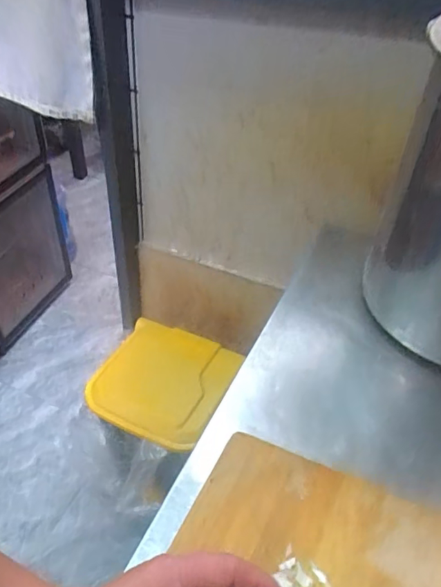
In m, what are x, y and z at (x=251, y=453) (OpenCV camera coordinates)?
(0.026, 0.134, 0.398)

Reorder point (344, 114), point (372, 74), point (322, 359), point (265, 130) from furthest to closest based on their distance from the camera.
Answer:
point (265, 130)
point (344, 114)
point (372, 74)
point (322, 359)

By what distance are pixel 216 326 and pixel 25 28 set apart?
60.6cm

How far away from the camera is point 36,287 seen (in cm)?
164.2

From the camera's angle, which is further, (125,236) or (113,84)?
(125,236)

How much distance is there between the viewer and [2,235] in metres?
1.627

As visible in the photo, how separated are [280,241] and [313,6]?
0.342 meters

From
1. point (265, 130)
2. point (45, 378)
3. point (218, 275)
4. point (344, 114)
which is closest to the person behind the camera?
point (344, 114)

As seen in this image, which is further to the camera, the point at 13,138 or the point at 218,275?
the point at 13,138

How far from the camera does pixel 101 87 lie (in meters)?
0.891

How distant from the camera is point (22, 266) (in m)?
1.646

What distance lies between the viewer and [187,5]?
28.78 inches

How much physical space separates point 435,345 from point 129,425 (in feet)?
1.835

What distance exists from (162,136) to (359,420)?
0.642 metres

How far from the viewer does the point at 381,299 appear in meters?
0.568

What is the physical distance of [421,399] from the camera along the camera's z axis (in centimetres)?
49.5

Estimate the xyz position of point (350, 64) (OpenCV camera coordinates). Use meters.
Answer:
(0.160, -0.285, 0.723)

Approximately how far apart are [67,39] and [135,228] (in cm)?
33.9

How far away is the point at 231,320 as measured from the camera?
3.363 feet

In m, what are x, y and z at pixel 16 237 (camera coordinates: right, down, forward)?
(-0.685, -0.180, 1.636)

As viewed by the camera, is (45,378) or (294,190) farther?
(45,378)

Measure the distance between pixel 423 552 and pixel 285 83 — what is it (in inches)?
26.41

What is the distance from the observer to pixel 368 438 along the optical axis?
0.466 metres
